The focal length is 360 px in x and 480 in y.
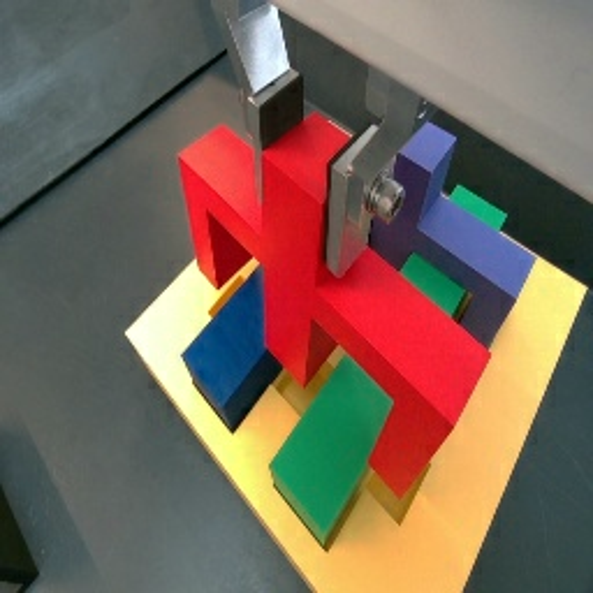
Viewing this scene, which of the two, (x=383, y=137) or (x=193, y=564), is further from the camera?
(x=193, y=564)

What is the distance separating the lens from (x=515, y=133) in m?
0.07

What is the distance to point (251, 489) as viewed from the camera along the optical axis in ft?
0.67

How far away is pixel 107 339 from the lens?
314mm

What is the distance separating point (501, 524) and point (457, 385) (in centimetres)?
16.2

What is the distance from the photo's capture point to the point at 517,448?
0.21 m

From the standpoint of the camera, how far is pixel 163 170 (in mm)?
403

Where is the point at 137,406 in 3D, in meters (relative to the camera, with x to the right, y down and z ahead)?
(-0.121, 0.066, 0.286)

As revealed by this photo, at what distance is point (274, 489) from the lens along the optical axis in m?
0.20

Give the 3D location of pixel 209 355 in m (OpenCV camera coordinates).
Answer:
(-0.046, 0.026, 0.209)

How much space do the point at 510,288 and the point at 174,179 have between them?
1.085 feet

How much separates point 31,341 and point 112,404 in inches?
3.87

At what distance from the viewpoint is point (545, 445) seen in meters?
0.26

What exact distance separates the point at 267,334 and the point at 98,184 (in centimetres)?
30.3

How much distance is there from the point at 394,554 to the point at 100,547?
0.639 feet

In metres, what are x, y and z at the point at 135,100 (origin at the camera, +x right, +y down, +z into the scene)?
(-0.189, -0.179, 0.438)

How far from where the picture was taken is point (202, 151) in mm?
187

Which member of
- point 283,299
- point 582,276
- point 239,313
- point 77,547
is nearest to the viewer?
point 283,299

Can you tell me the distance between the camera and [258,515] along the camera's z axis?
0.21 metres

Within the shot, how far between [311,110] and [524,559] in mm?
380

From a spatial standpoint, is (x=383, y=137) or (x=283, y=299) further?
(x=283, y=299)

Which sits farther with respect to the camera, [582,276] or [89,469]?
[582,276]

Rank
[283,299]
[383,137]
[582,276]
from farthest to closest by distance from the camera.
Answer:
[582,276] → [283,299] → [383,137]
